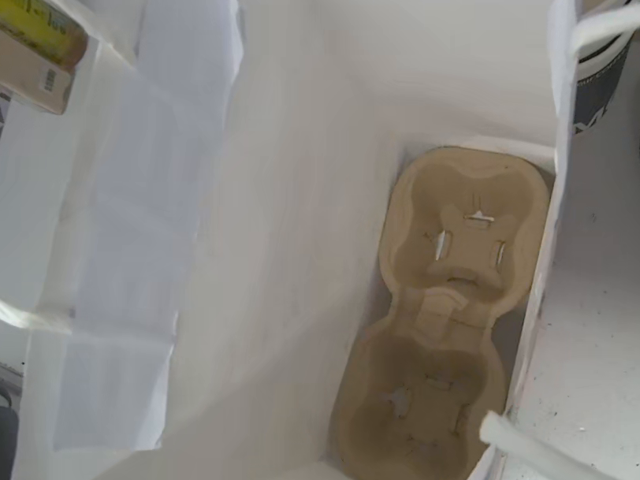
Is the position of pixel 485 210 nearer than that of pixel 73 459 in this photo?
No

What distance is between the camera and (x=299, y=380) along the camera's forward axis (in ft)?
0.99

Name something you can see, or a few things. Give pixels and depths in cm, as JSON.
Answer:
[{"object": "tan moulded-pulp two-cup carrier", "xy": [451, 320], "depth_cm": 33.7}]

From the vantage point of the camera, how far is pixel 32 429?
0.511 ft

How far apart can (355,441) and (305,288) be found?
10.5cm

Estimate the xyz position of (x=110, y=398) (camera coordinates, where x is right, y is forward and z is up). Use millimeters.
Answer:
(-70, 177, -51)

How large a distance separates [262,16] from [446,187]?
0.606ft

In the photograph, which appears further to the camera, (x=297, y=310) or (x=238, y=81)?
(x=297, y=310)

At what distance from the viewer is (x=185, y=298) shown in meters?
0.21

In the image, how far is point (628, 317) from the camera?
1.067ft

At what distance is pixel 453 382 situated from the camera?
1.091 feet

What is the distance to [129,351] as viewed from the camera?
18.3 cm

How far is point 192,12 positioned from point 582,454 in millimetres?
313

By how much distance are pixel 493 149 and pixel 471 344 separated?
0.12 meters

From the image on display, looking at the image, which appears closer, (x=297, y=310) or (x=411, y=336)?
(x=297, y=310)

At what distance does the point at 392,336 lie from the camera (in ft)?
1.14

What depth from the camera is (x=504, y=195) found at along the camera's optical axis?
339mm

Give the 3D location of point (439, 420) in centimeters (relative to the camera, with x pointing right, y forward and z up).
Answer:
(7.8, 33.0, -11.0)
